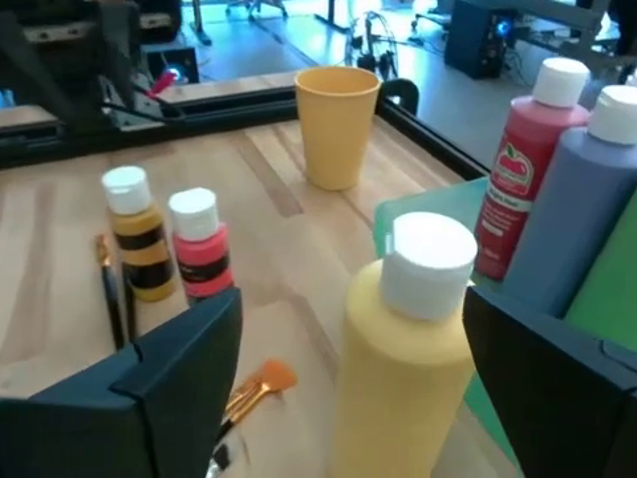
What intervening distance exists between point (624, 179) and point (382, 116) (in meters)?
0.39

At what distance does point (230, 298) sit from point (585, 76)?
261 mm

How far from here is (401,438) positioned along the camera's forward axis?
0.511 ft

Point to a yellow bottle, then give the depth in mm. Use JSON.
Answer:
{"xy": [412, 359], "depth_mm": 129}

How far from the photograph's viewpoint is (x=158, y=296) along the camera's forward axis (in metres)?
0.32

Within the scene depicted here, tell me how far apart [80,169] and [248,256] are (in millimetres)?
245

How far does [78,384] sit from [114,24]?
314 millimetres

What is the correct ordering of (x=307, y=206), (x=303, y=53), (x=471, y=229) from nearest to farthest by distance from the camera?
(x=471, y=229) → (x=307, y=206) → (x=303, y=53)

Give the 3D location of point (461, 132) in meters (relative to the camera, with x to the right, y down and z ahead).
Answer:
(0.786, -0.589, 2.348)

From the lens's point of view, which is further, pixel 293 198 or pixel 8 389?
pixel 293 198

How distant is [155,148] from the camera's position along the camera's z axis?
0.50m

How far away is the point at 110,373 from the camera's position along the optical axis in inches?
2.47

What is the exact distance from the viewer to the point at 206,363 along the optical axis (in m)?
0.08

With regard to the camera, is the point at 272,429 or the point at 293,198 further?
the point at 293,198

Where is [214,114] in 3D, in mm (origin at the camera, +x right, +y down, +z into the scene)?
(-129, -154, 532)

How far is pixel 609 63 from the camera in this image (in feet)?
9.37

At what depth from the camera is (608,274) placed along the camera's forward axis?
231 mm

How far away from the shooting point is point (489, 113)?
2.57m
